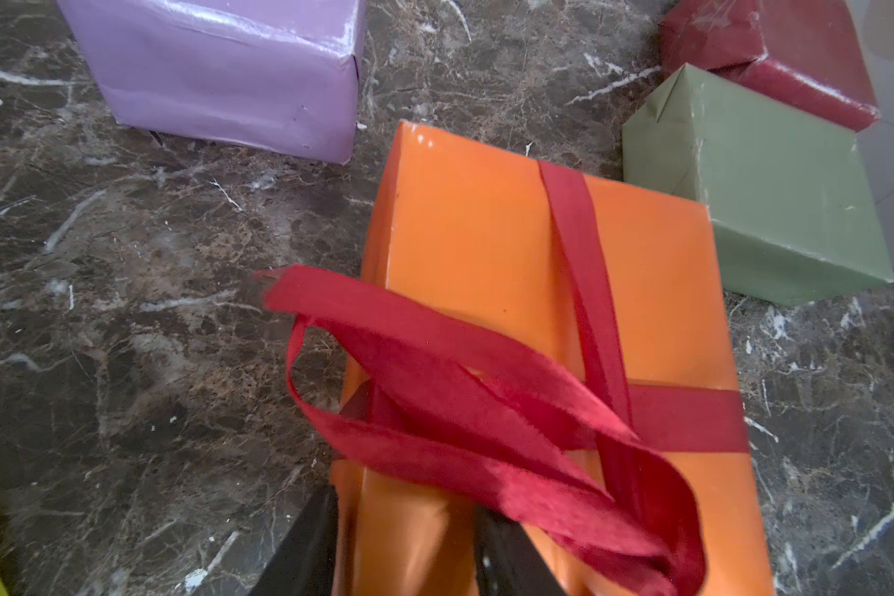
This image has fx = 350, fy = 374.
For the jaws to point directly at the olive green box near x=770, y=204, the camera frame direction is up.
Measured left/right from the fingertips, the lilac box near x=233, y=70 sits 8.4 cm to the left.
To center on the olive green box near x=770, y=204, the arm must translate right.
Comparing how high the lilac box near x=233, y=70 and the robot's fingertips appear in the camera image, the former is higher.
